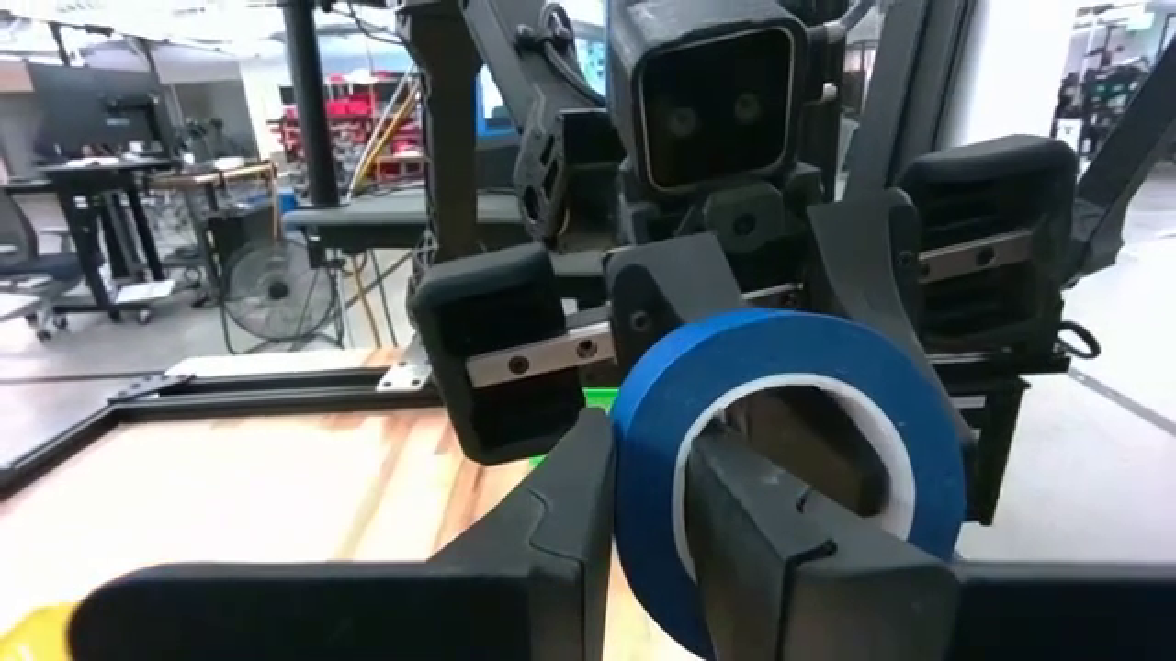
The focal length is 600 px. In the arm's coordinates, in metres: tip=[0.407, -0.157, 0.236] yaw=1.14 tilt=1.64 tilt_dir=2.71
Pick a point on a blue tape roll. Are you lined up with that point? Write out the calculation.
Blue tape roll: at (745, 351)
Where the gripper would land, going straight down: (648, 440)
Offset right in the picture ≈ 0.016 m
Offset up in the picture ≈ -0.004 m
Picture right, in the arm's axes = (cos(yaw), sin(yaw)) = (cos(1.14), sin(1.14)) = (0.418, 0.909)
Picture up, in the arm's axes = (-sin(yaw), cos(yaw)) = (-0.909, 0.418)
Move = offset right · picture right + offset up · picture up = 0.016 · (0.418, 0.909) + (-0.004) · (-0.909, 0.418) = (0.010, 0.013) m
Goal = tip + move = (0.407, -0.157) + (0.010, 0.013) = (0.417, -0.144) m
Length of the move = √(0.010² + 0.013²) = 0.016 m
Lined up (within 0.02 m)? 0.016 < 0.02, so yes
